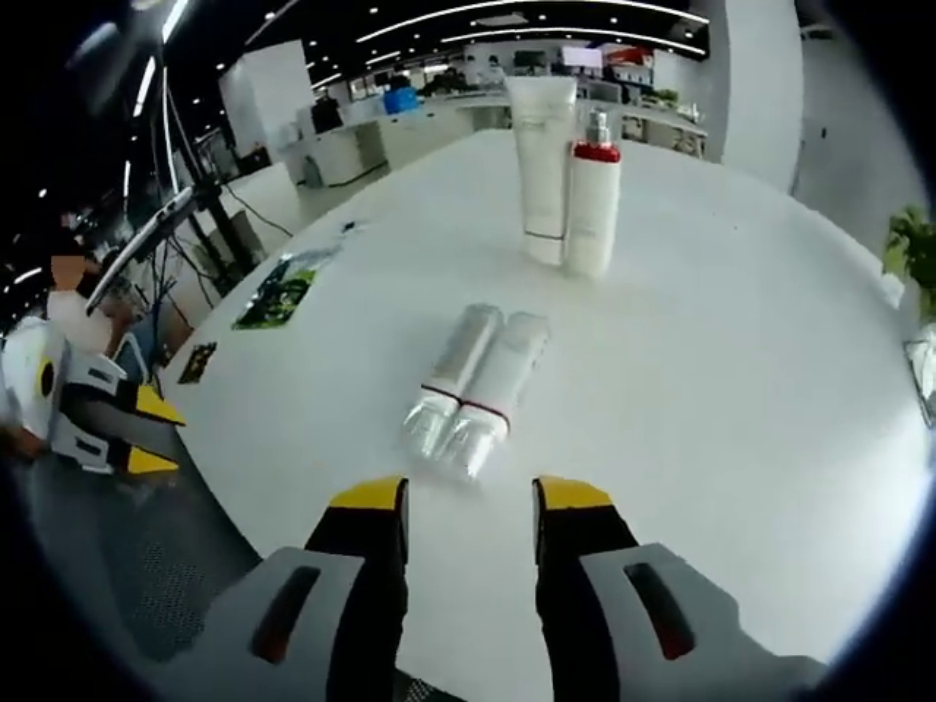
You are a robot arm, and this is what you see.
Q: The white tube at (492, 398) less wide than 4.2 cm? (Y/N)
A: Y
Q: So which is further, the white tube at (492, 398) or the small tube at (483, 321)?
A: The small tube
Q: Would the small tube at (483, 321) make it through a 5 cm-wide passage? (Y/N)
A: Y
